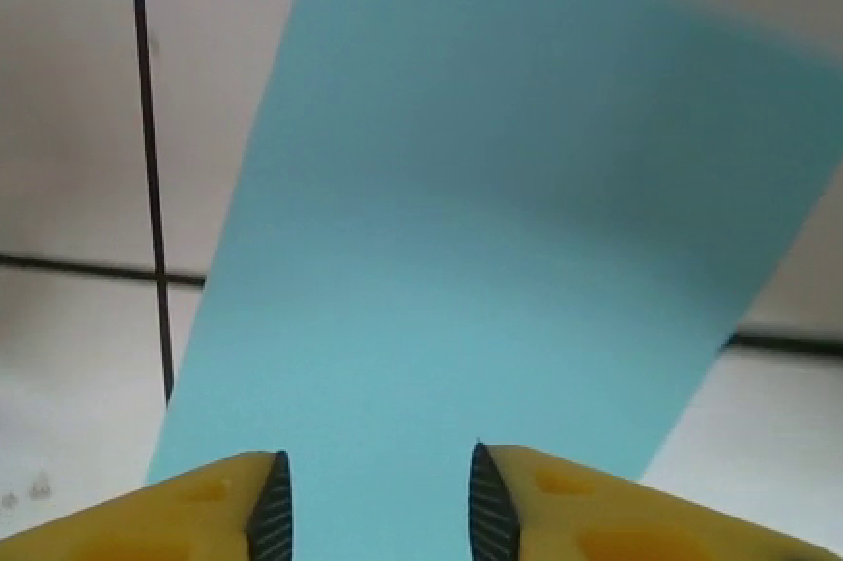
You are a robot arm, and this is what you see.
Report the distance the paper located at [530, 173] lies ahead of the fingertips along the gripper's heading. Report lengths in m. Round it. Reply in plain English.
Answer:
The remaining forward travel before the fingers are even with the paper is 0.05 metres.
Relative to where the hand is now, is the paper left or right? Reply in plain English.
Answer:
Relative to the gripper, the paper is on the right.
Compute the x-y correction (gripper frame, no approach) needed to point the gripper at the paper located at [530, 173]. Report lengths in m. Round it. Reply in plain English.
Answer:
To line the gripper up with the paper located at [530, 173] in its own frame, it should move 0.03 metres right and 0.02 metres up.
